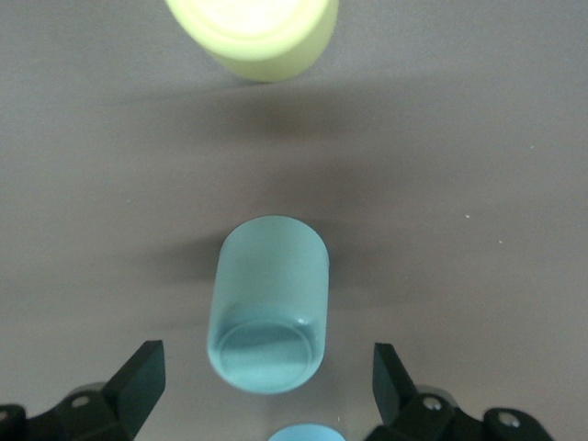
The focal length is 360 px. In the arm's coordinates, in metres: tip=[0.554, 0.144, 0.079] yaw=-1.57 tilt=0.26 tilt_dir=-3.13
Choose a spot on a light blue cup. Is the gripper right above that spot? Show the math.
Light blue cup: pixel (268, 311)
Spot straight below the gripper: (272, 351)
Gap right in the picture ≈ -0.001 m
Gap up in the picture ≈ 0.022 m
Picture right, in the arm's axes = (cos(yaw), sin(yaw)) = (cos(-1.57), sin(-1.57)) = (0.001, -1.000)
Picture up, in the arm's axes = (-sin(yaw), cos(yaw)) = (1.000, 0.001)
Move = gap right × picture right + gap up × picture up = -0.001 × (0.001, -1.000) + 0.022 × (1.000, 0.001) = (0.022, 0.001) m
Target = tip + move = (0.554, 0.144) + (0.022, 0.001) = (0.576, 0.145) m
Distance to move = √(0.022² + 0.001²) = 0.022 m
Lined up (within 0.02 m)? 0.022 ≥ 0.02, so no
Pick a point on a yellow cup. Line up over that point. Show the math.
Yellow cup: pixel (266, 40)
Spot straight below the gripper: (272, 351)
Gap right in the picture ≈ 0.002 m
Gap up in the picture ≈ 0.129 m
Picture right, in the arm's axes = (cos(yaw), sin(yaw)) = (cos(-1.57), sin(-1.57)) = (0.001, -1.000)
Picture up, in the arm's axes = (-sin(yaw), cos(yaw)) = (1.000, 0.001)
Move = gap right × picture right + gap up × picture up = 0.002 × (0.001, -1.000) + 0.129 × (1.000, 0.001) = (0.129, -0.002) m
Target = tip + move = (0.554, 0.144) + (0.129, -0.002) = (0.683, 0.142) m
Distance to move = √(0.129² + (-0.002)²) = 0.129 m
Lined up before moving (within 0.02 m)? 0.129 ≥ 0.02, so no
